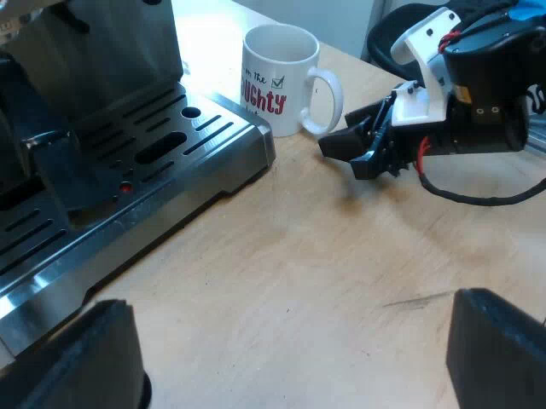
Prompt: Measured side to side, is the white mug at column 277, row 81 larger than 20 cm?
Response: nope

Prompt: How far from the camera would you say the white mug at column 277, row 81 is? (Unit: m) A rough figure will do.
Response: Looks like 0.52 m.

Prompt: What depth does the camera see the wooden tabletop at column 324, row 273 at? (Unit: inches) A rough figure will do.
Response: I'd estimate 18 in.

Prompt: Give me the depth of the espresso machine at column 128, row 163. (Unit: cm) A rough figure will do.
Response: It's roughly 44 cm from the lens.

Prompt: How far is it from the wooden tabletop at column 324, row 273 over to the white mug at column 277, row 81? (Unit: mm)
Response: About 202 mm, straight-line.

